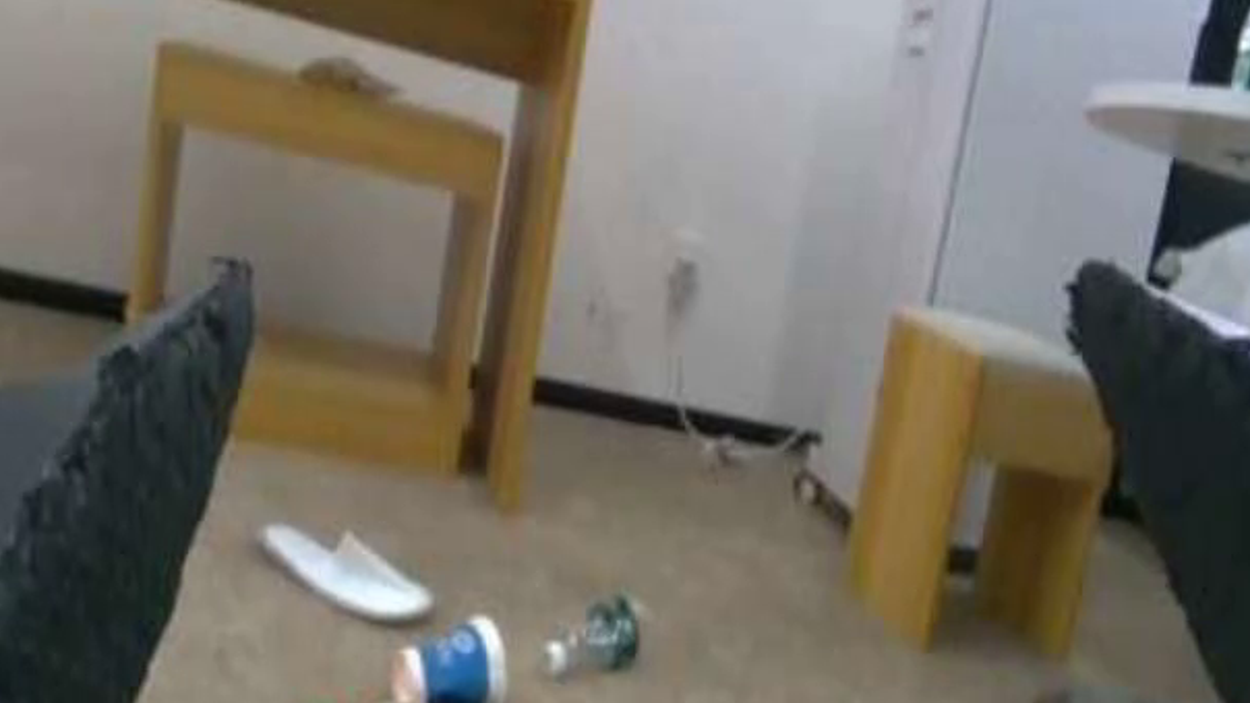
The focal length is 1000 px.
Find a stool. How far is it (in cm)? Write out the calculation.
Position in the image: (975, 391)
Edge pixels: (865, 466), (1096, 510)
Size in the image = sqrt((1096 - 865)^2 + (510 - 466)^2) = 235 px
Physical size ≈ 40.0 cm
Depth = focal length * physical size / size in the image = 1000 * 40.0 / 235 = 170.2 cm
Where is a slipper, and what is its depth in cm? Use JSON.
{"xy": [348, 571], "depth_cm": 130.9}
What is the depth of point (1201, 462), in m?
0.107
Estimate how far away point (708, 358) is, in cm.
245.9
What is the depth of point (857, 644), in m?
1.619
